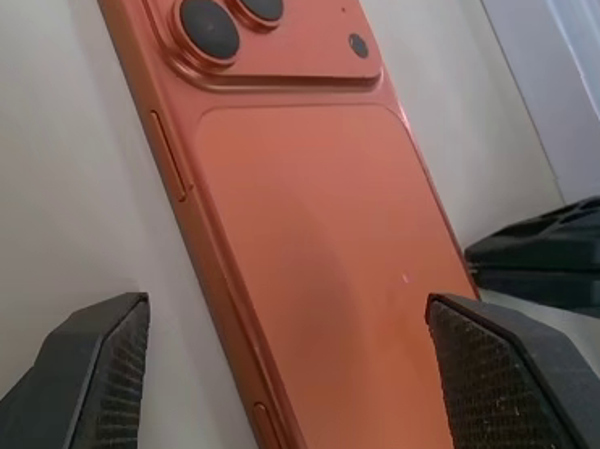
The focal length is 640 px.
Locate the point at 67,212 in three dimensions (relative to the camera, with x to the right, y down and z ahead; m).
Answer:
(-0.037, -0.002, 0.100)

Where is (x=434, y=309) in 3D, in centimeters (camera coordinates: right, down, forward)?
(2.2, 1.4, 11.0)

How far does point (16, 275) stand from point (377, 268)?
7.5 cm

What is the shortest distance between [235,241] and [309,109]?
0.042 metres

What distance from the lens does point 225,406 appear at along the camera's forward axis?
0.352 feet

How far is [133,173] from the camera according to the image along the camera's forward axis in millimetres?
112

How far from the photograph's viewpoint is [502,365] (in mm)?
78

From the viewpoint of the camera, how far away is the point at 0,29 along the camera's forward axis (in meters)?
0.104

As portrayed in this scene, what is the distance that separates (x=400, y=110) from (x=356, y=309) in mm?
71

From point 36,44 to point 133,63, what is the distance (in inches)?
0.68

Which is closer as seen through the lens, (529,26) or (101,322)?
(101,322)

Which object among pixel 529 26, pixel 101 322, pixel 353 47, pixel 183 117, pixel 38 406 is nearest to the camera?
pixel 38 406

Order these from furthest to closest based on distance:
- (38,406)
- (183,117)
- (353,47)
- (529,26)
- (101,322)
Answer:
(529,26) > (353,47) > (183,117) > (101,322) > (38,406)

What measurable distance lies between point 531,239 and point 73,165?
4.68 inches

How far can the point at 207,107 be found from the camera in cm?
11.9

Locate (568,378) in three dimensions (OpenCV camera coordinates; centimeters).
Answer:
(2.9, 1.7, 7.1)

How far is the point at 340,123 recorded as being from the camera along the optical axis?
0.484 feet

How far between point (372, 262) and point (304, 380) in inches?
1.39

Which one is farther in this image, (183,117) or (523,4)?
(523,4)

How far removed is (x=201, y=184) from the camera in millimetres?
112

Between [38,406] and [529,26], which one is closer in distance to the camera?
[38,406]

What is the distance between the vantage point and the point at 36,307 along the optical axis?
90mm

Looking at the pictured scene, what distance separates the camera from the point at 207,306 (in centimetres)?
11.2
